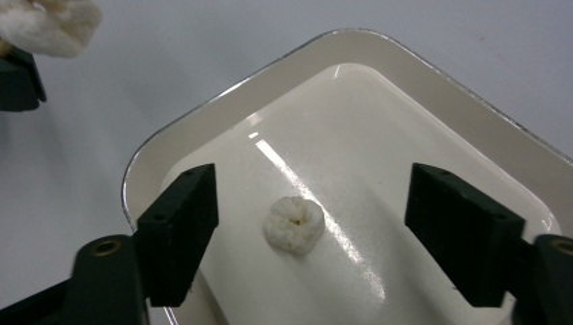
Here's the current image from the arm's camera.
Query: How far away does pixel [556, 65] sit from the point where this was shot? (Unit: millimeters) Just the number.
Result: 153
Query: Has the tray located at [433, 75] got more than 73mm of space between it and the camera? (yes/no)
It may not be in the frame, in which case answer null.
Result: yes
